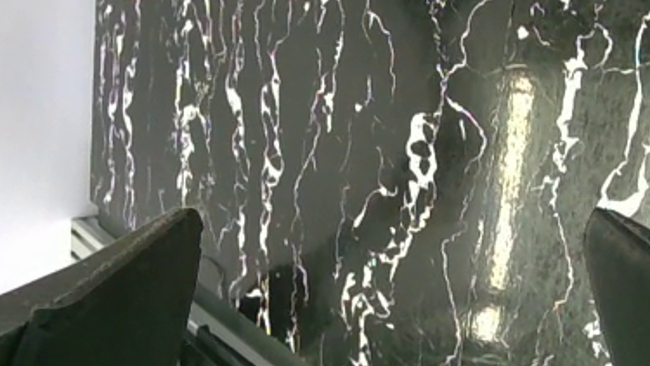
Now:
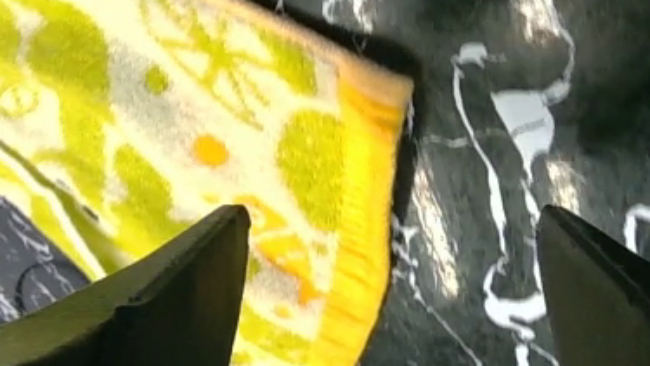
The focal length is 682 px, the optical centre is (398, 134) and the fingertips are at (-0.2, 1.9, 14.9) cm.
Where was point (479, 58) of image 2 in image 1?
out of view
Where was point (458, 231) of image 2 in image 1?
[603, 139]
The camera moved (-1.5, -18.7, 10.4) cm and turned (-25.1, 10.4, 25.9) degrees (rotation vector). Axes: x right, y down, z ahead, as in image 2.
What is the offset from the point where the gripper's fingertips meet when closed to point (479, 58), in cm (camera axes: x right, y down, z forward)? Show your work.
Same point in image 1: out of view, so can't triangulate
Depth ~ 14.8 cm
Right of the camera = (x - centre x) * depth / focal length = (479 - 398) * 14.8 / 682 = 1.8 cm
Down from the camera = (y - centre y) * depth / focal length = (58 - 134) * 14.8 / 682 = -1.6 cm
Offset = (right, down, depth) - fingertips = (1.8, -1.6, 14.8) - (-0.2, 1.9, 14.9) = (2.0, -3.5, -0.1) cm
Would closing now pinch that exact spot? no
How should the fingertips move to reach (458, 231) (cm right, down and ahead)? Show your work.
Same point in image 1: (603, 139)
Lens distortion: small
Corrected for the turn = (603, 139) rotated by (25.1, -10.4, -25.9) degrees = (401, -238)
Parallax in y = -238 - 231 = -469 px
Pixels from centre = -238 - 134 = -372 px
Depth = (focal length * move down - pixels from centre * move ahead) / parallax = (682 * (-18.7) - (-372) * 10.4) / (-469) = (-12753.4 - (-3868.8)) / (-469) = -8884.6 / (-469) = 18.9 cm
Right of the camera = (x - centre x) * depth / focal length = (458 - 398) * 18.9 / 682 = 1.7 cm
Down from the camera = (y - centre y) * depth / focal length = (231 - 134) * 18.9 / 682 = 2.7 cm
Offset = (right, down, depth) - fingertips = (1.7, 2.7, 18.9) - (-0.2, 1.9, 14.9) = (1.9, 0.8, 4.0) cm
Would closing now pinch that exact spot? no
